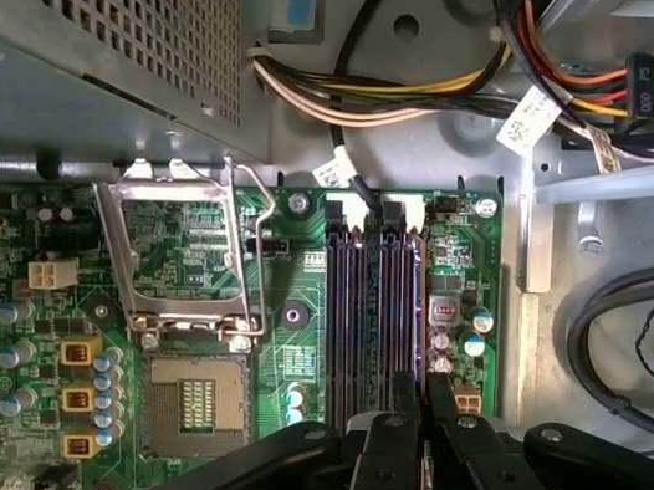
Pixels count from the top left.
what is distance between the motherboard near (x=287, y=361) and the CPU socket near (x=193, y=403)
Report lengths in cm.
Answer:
4.1 centimetres
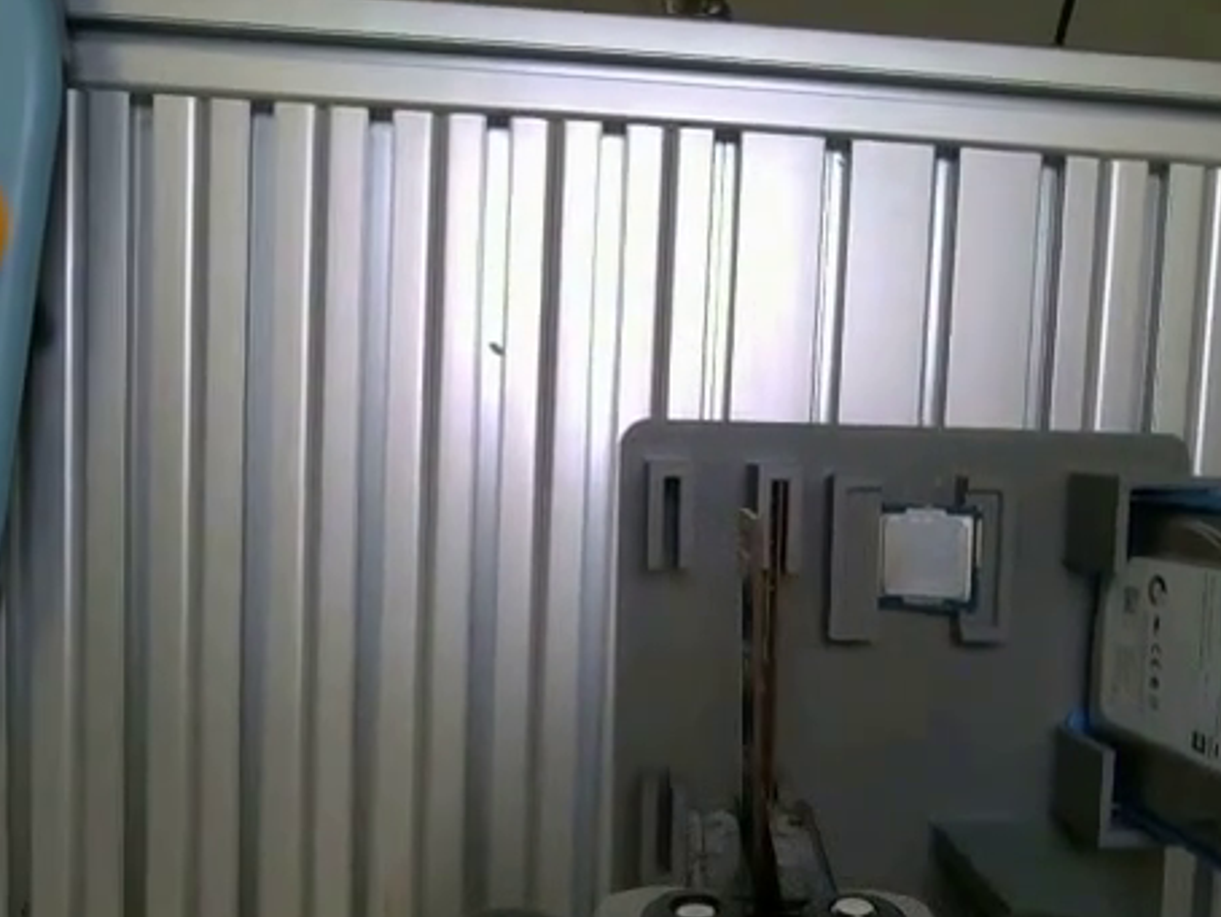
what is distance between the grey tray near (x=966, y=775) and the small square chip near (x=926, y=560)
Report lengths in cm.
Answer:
8.2 centimetres
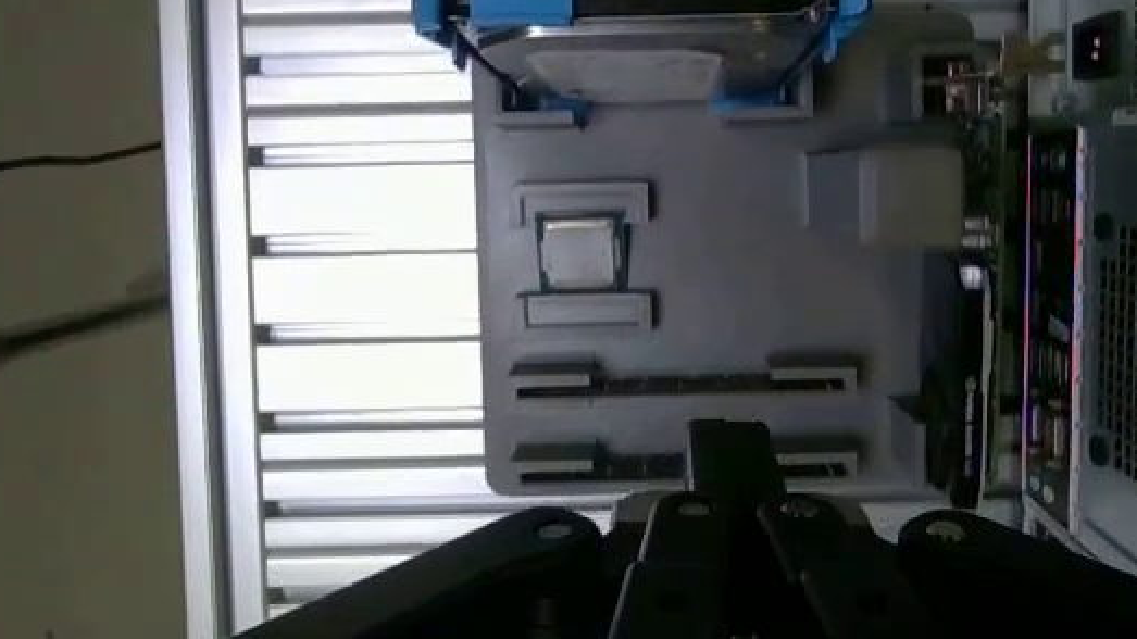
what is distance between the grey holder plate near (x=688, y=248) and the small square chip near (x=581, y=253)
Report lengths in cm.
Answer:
4.6 centimetres
